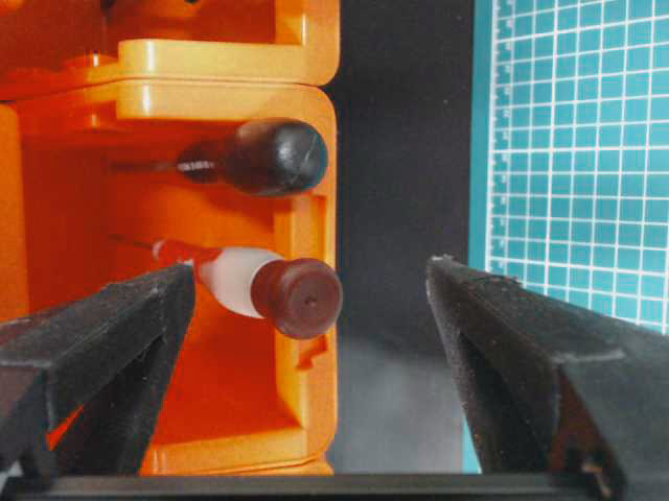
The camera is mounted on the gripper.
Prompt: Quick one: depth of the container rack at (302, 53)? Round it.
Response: ~18 cm

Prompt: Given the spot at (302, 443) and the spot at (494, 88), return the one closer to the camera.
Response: The spot at (302, 443)

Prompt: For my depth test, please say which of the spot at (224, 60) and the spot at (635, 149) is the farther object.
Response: The spot at (635, 149)

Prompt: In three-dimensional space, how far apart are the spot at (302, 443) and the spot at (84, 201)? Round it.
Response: ~17 cm

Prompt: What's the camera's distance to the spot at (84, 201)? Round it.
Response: ~30 cm

